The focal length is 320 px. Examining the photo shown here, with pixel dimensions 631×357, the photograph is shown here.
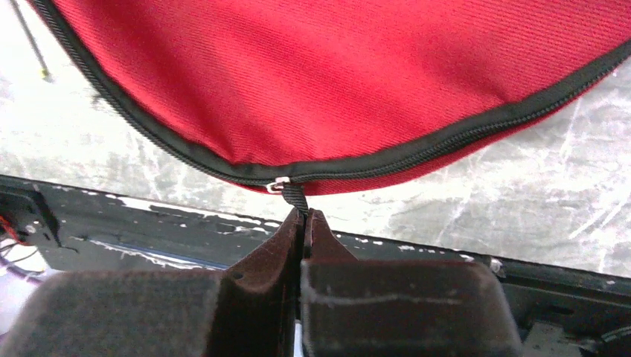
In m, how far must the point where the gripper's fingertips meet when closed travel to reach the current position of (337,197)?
0.08

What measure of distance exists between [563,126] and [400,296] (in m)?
0.18

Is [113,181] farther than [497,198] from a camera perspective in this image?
Yes

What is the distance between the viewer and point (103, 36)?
0.13m

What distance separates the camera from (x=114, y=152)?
0.860 ft

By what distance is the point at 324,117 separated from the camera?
0.493 ft

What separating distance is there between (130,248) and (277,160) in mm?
252

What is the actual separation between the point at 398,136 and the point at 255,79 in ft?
0.23

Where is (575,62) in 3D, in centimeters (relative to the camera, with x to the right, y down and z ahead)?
(9.8, -4.4, 12.3)

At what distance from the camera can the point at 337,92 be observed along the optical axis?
0.486 feet

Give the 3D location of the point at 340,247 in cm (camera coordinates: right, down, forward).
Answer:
(0.6, 2.1, 9.5)

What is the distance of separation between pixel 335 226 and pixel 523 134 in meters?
0.13

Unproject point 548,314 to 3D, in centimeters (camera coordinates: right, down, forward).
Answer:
(15.4, 9.4, 21.6)

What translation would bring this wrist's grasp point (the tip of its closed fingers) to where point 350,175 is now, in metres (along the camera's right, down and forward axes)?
(0.019, -0.019, -0.004)

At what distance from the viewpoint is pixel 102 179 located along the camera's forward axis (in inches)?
11.19

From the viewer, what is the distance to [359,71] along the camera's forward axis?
14.5 cm

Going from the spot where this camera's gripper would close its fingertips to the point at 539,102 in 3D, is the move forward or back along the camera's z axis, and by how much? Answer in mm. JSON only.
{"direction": "back", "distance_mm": 22}

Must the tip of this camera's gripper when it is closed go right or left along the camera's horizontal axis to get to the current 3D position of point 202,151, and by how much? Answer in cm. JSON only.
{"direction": "left", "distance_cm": 5.0}

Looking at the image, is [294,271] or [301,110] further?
[301,110]

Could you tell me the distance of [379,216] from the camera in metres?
0.22

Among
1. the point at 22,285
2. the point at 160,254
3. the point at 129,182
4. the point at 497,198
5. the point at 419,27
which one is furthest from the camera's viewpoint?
the point at 22,285

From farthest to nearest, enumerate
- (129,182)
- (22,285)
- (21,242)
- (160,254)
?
(22,285) > (21,242) > (160,254) > (129,182)

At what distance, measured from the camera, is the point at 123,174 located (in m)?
0.27

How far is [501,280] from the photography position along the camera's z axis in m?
0.21

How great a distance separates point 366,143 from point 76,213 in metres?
0.32

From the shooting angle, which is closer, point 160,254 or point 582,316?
point 582,316

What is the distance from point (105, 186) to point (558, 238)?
0.35 m
